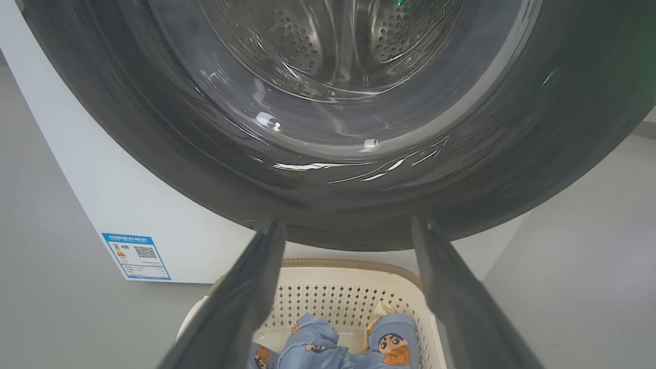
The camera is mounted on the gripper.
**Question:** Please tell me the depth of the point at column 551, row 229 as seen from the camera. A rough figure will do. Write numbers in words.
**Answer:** Seventy centimetres.

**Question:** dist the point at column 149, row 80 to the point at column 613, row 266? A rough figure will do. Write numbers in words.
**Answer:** Eighty-seven centimetres.

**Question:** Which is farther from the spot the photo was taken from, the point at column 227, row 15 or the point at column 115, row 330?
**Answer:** The point at column 115, row 330.

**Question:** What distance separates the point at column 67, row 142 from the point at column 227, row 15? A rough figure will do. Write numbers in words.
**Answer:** Twenty-two centimetres.

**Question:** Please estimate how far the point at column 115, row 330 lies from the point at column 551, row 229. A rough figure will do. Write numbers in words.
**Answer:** Eighty-four centimetres.

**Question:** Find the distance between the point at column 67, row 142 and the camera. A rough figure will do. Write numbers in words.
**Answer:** Thirty-six centimetres.

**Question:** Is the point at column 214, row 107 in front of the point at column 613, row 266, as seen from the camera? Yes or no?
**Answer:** Yes.

